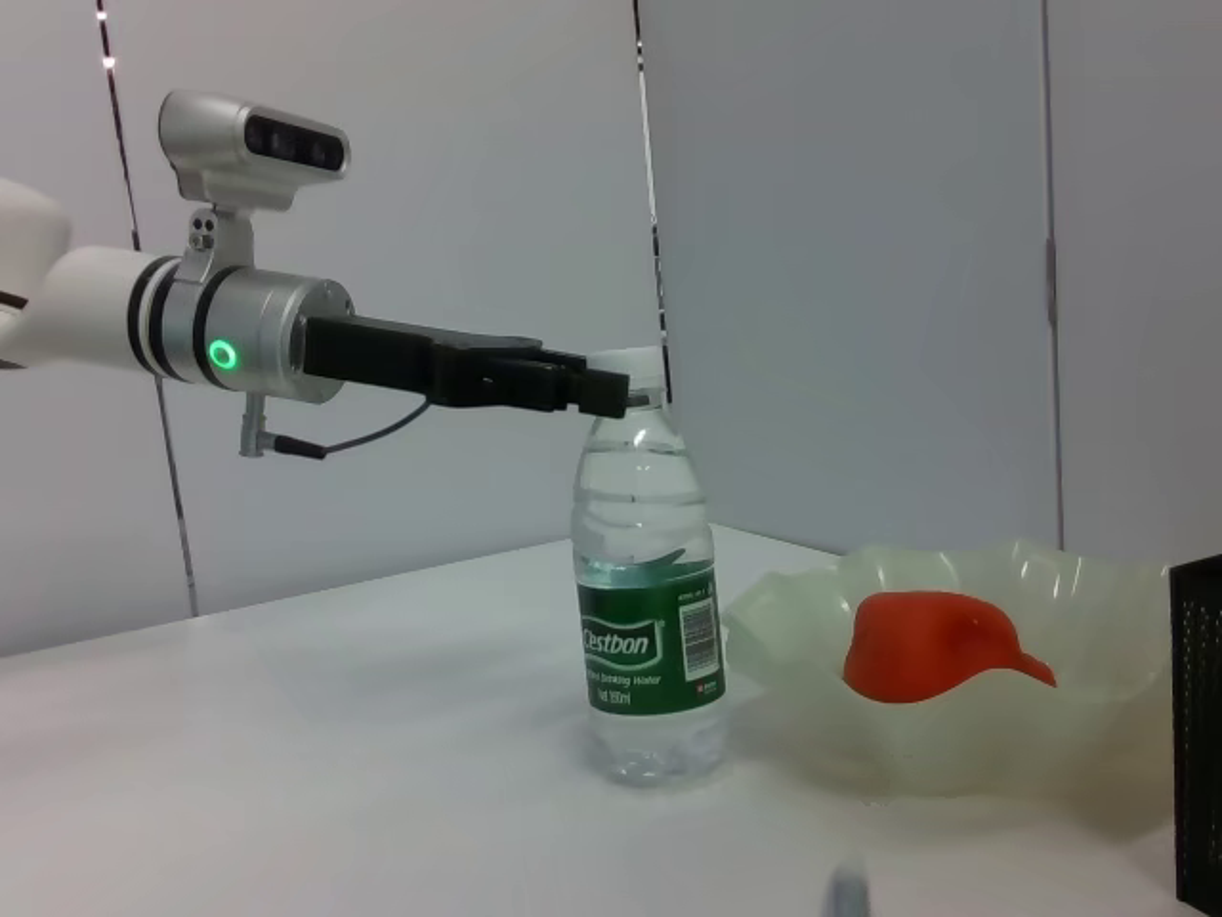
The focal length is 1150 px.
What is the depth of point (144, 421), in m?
0.830
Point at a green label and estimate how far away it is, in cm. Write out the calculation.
Location: (652, 640)
Edges: (586, 653), (719, 639)
Span in pixels = sqrt((719 - 586)^2 + (653 - 639)^2) = 134 px
Real span: about 5.7 cm
Depth = focal length * real span / span in pixels = 1150 * 5.7 / 134 = 48.9 cm
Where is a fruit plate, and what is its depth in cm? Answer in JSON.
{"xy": [1003, 734], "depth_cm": 42.4}
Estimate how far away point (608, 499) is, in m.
0.479
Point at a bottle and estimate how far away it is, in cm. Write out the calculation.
Location: (642, 539)
Edges: (625, 351), (664, 781)
Span in pixels = sqrt((664 - 625)^2 + (781 - 351)^2) = 432 px
Real span: about 18.2 cm
Depth = focal length * real span / span in pixels = 1150 * 18.2 / 432 = 48.4 cm
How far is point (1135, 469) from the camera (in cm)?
62.1
